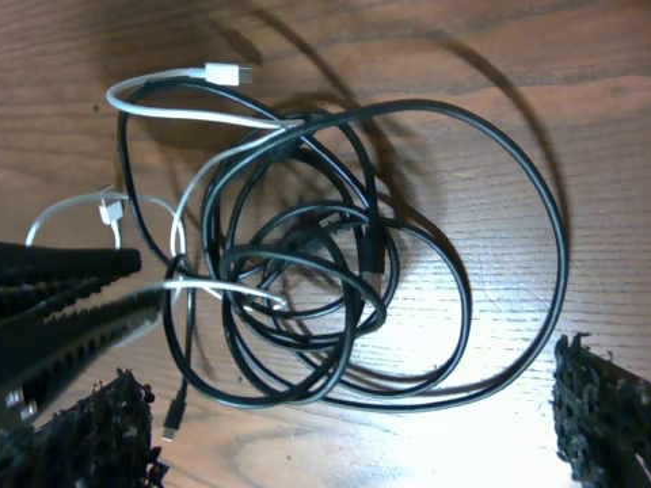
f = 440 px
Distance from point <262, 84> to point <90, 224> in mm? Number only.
181
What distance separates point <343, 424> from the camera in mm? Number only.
282
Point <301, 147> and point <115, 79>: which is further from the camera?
point <115, 79>
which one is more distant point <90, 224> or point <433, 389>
point <90, 224>
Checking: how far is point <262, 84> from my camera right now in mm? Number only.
240
